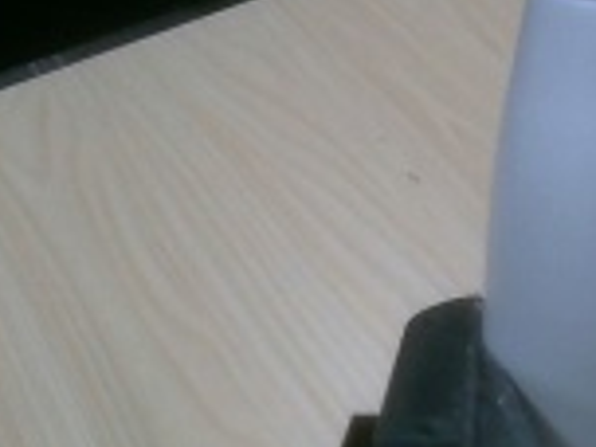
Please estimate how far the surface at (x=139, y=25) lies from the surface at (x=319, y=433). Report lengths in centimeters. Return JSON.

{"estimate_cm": 36.2}

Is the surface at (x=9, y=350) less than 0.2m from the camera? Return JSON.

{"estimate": false}

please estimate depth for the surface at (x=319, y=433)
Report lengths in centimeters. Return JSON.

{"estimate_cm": 34.1}

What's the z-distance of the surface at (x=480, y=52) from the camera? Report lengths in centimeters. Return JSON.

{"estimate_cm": 48.0}

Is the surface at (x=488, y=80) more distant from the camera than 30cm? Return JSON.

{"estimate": true}

